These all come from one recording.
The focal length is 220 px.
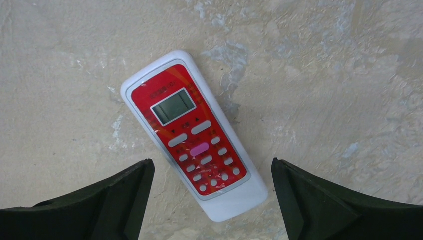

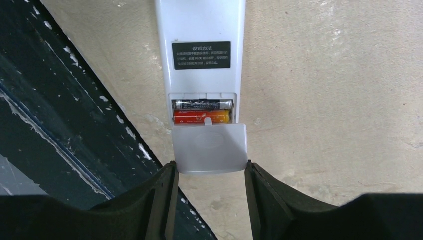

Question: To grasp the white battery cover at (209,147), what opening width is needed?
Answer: 33mm

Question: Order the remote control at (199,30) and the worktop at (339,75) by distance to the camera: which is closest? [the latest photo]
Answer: the remote control

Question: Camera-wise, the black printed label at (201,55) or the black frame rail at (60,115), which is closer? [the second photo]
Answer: the black printed label

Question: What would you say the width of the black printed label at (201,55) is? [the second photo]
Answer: 17mm

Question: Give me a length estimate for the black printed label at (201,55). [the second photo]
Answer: 37mm

